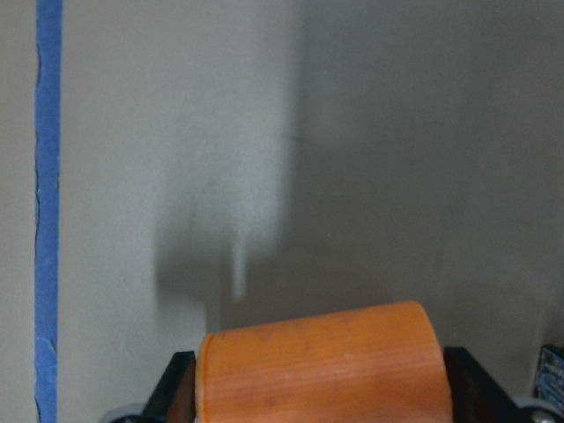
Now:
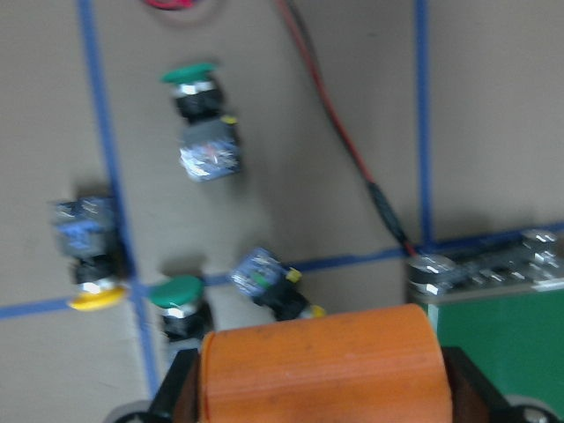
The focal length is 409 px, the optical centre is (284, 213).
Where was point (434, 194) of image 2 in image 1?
out of view
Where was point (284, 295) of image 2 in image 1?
out of view
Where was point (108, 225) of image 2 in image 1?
out of view
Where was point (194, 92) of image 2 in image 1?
out of view
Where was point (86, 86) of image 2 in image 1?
out of view
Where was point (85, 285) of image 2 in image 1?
out of view
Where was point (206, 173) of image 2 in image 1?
out of view
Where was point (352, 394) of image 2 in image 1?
moved
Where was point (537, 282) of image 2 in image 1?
out of view
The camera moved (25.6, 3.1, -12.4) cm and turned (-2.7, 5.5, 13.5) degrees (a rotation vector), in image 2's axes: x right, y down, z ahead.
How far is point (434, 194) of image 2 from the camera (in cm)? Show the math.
Same point in image 1: out of view, so can't triangulate
Depth ≈ 33.6 cm
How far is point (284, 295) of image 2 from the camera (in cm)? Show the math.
Same point in image 1: out of view, so can't triangulate
Depth ≈ 30.9 cm
